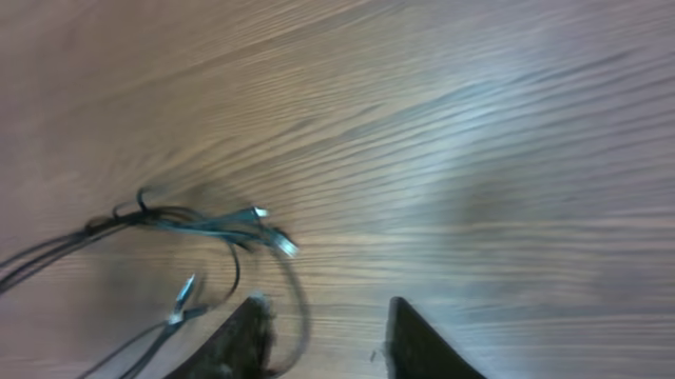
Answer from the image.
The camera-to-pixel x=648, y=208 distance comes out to 25.4 centimeters.
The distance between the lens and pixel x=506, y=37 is 28.1 centimeters.
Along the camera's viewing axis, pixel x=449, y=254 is 30.8 centimeters out.
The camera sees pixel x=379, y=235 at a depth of 33.1 centimeters.
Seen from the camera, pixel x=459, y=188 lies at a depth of 30.2 centimeters.
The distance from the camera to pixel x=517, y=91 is 28.1 centimeters.
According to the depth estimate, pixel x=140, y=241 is 45.0 centimeters from the camera.
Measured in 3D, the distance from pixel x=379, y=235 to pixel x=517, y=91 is 17.3 centimeters.
